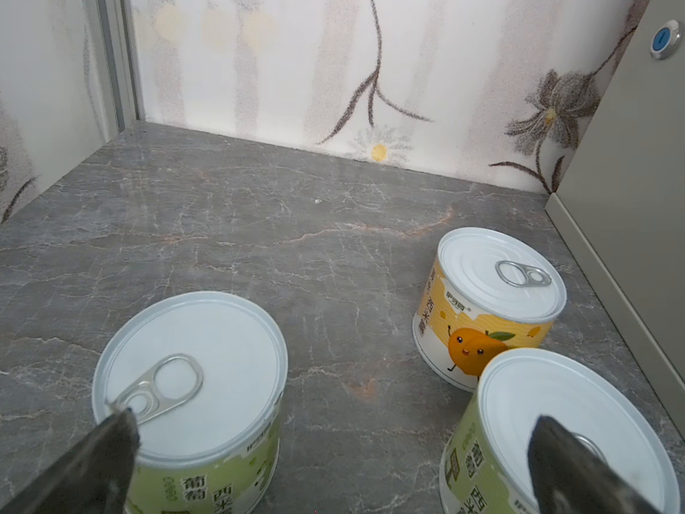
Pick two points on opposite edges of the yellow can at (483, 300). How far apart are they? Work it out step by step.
True span ≈ 9.5 cm
Edge pixels: (437, 373), (522, 242)
Apparent span = √((522 − 437)² + (373 − 242)²) = 156 px
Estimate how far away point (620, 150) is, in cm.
33.1
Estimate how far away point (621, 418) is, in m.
0.168
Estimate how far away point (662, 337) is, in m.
0.261
